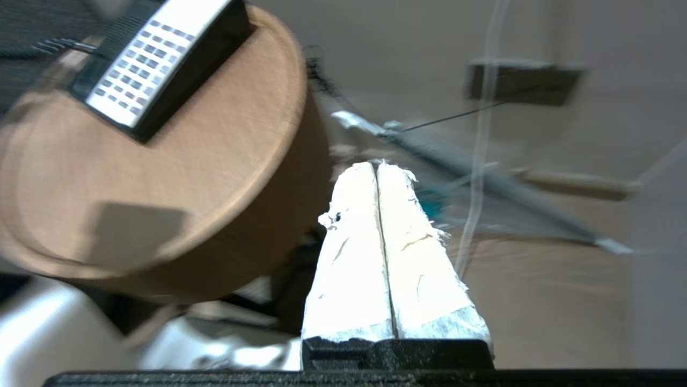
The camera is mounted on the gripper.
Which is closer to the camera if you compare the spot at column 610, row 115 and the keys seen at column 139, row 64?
the keys seen at column 139, row 64
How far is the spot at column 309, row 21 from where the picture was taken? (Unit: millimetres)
Somewhere near 580 mm.
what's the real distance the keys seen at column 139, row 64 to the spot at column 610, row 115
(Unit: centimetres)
Around 73.5 cm, point to point.
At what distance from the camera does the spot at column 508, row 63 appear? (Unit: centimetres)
55.2 cm or so.
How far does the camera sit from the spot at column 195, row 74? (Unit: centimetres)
Around 40.3 cm.
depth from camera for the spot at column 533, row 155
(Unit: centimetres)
77.1 cm, roughly.
